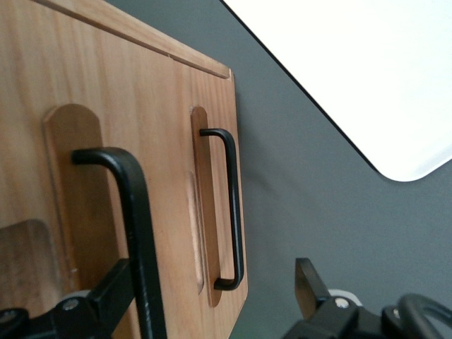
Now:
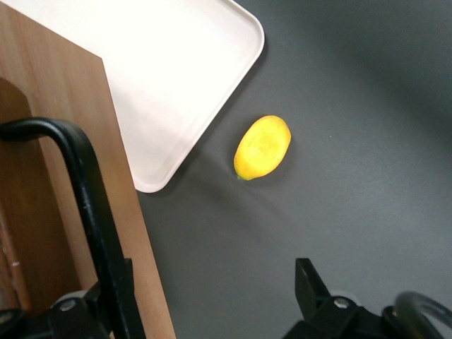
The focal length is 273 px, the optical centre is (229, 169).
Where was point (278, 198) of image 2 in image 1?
out of view
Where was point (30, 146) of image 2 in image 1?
moved
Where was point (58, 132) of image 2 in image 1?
moved
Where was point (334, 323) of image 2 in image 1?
on the gripper
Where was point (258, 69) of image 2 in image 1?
out of view
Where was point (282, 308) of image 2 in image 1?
out of view
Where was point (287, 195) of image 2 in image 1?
out of view
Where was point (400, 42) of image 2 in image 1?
out of view
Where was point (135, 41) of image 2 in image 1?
out of view
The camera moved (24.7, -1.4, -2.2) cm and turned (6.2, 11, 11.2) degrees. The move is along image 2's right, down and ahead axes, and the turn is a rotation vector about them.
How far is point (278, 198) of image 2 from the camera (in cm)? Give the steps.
Match in image 1: out of view, so can't triangulate
Estimated depth ≈ 36.4 cm
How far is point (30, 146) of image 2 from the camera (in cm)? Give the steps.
Match in image 1: it moved, so can't triangulate
Estimated depth ≈ 13.0 cm
